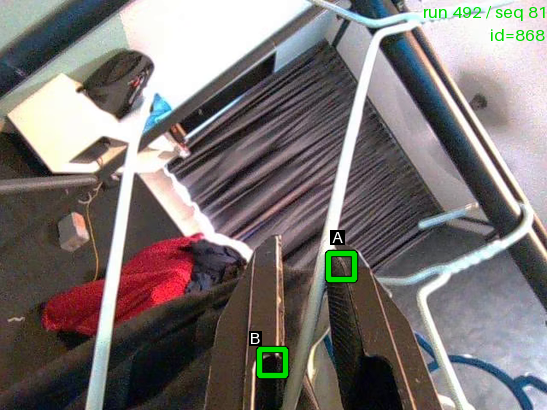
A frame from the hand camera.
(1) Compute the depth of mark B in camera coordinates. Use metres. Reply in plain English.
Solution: The distance between the lens and mark B is 0.065 m.
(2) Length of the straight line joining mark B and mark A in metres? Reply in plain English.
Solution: The direct distance between mark B and mark A works out to 0.031 m.
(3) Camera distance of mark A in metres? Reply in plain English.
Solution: Measured from the camera, mark A is 0.087 m away.
